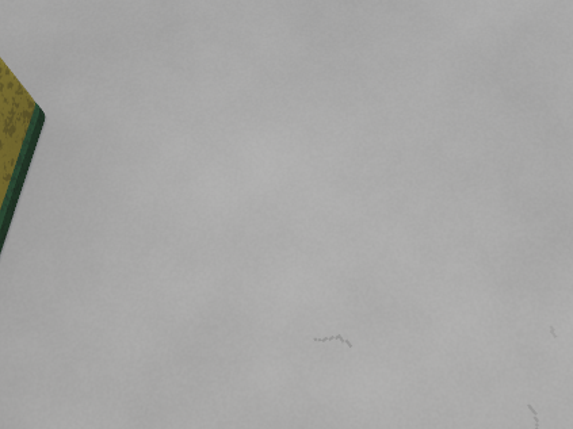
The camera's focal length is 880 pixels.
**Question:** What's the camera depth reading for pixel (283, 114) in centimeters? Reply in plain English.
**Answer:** The image puts pixel (283, 114) at a depth of 22.1 centimeters.

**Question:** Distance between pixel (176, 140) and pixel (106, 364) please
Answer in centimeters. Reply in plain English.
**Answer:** As the crow flies, pixel (176, 140) to pixel (106, 364) is 5.8 centimeters.

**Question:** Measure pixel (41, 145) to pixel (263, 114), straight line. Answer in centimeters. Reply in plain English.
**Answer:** Pixel (41, 145) and pixel (263, 114) are 5.6 centimeters apart.

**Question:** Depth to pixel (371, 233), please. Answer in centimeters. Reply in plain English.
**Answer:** The camera depth at pixel (371, 233) is 20.8 centimeters.

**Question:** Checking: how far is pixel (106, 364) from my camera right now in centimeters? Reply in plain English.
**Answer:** Measured from the camera, pixel (106, 364) is 20.4 centimeters away.

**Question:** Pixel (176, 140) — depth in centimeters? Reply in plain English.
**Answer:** In camera coordinates, pixel (176, 140) has a depth of 22.2 centimeters.

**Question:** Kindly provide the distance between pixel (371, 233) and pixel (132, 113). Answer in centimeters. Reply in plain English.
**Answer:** The segment joining pixel (371, 233) and pixel (132, 113) has a length of 6.9 centimeters.

